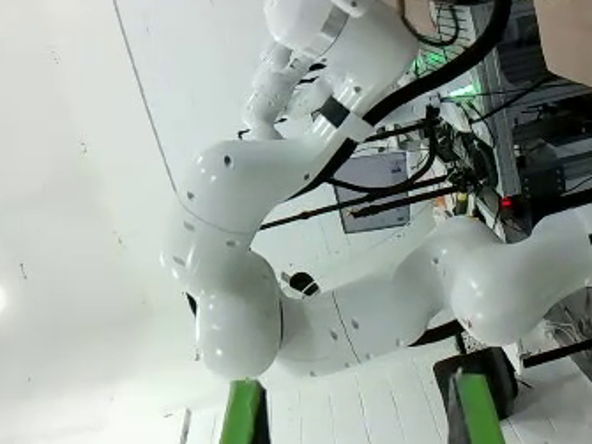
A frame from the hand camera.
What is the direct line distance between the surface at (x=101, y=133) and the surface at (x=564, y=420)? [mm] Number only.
3945
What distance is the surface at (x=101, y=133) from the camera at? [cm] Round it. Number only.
494
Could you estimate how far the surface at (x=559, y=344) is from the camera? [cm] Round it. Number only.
315
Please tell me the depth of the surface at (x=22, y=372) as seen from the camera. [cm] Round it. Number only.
468
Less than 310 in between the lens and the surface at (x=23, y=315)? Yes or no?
Yes
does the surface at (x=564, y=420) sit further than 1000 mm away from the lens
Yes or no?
Yes
